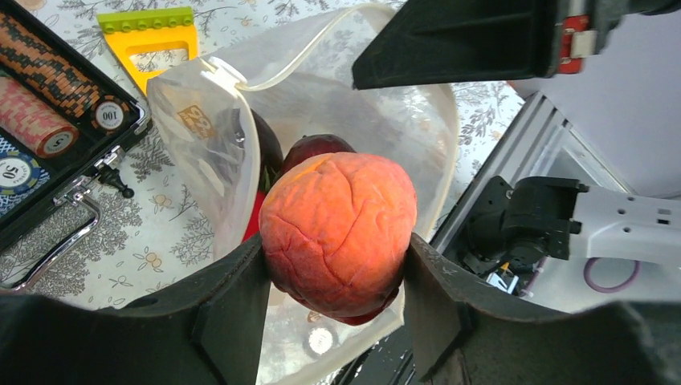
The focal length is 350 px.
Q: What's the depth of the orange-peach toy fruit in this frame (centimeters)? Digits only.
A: 11.0
